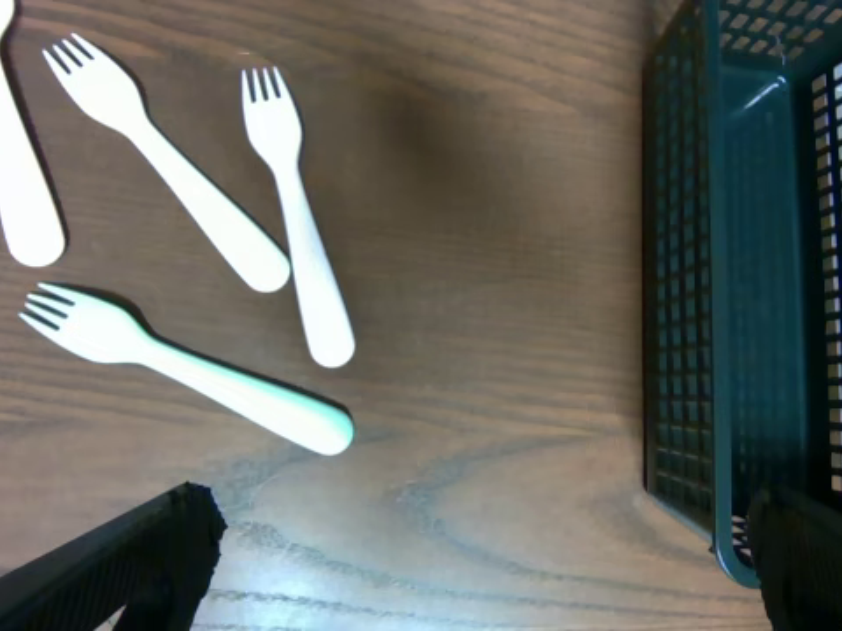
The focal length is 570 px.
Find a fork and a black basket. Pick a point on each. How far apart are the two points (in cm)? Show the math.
Fork: at (97, 332), depth ≈ 25.4 cm
Black basket: at (807, 388), depth ≈ 32.6 cm
Offset across the image ≈ 36.3 cm
Depth offset = 32.6 − 25.4 = 7.2 cm
Total distance = √(offset across the image² + depth offset²) = √(36.3² + 7.2²) = 37.0 cm
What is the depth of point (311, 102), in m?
0.29
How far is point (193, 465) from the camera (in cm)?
26.1
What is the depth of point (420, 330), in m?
0.29
